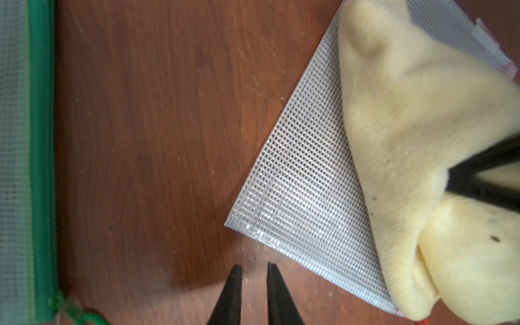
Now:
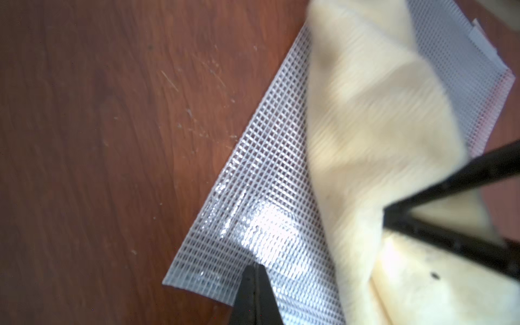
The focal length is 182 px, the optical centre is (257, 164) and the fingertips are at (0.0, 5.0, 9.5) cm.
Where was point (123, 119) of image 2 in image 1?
[211, 78]
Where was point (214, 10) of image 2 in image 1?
[274, 5]
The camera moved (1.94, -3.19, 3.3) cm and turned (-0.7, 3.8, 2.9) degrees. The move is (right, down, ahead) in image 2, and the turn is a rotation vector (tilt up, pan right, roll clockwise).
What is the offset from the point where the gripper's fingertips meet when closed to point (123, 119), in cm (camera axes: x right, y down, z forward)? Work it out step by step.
In image 1: (211, 78)
Lens distortion: small
Corrected for the turn = (211, 78) rotated by (0.7, -3.8, -2.9) degrees = (193, 76)
Parallax in x = 193 - 123 = 70 px
Pixels from centre = 193 - 257 = -64 px
Depth = (focal length * move right - pixels from centre * move ahead) / parallax = (182 * 1.94 - (-64) * 3.3) / 70 = (353.08 - (-211.2)) / 70 = 564.28 / 70 = 8.1 cm
Right of the camera = (x - centre x) * depth / focal length = (123 - 257) * 8.1 / 182 = -6.0 cm
Down from the camera = (y - centre y) * depth / focal length = (119 - 164) * 8.1 / 182 = -2.0 cm
Offset = (right, down, depth) - fingertips = (-6.0, -2.0, 8.1) - (0.0, 5.0, 9.5) = (-6.0, -7.0, -1.4) cm
Between the fingers? no
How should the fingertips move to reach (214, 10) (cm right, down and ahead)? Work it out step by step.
In image 1: (274, 5)
Lens distortion: small
Corrected for the turn = (274, 5) rotated by (0.7, -3.8, -2.9) degrees = (254, 1)
Parallax in x = 254 - 214 = 40 px
Pixels from centre = 254 - 257 = -3 px
Depth = (focal length * move right - pixels from centre * move ahead) / parallax = (182 * 1.94 - (-3) * 3.3) / 40 = (353.08 - (-9.9)) / 40 = 362.98 / 40 = 9.1 cm
Right of the camera ~ -2.2 cm
Down from the camera ~ -7.2 cm
Offset = (right, down, depth) - fingertips = (-2.2, -7.2, 9.1) - (0.0, 5.0, 9.5) = (-2.2, -12.2, -0.4) cm
Between the fingers? no
